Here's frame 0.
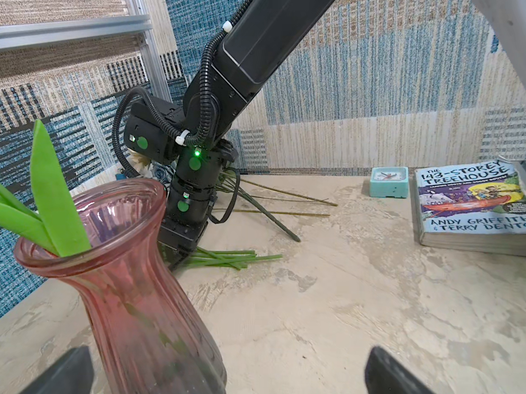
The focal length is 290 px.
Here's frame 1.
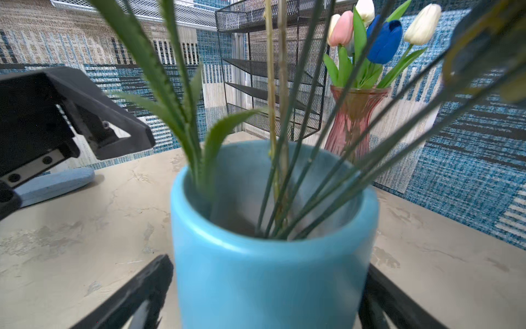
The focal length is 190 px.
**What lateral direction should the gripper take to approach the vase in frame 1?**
right

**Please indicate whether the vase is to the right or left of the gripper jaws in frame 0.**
left

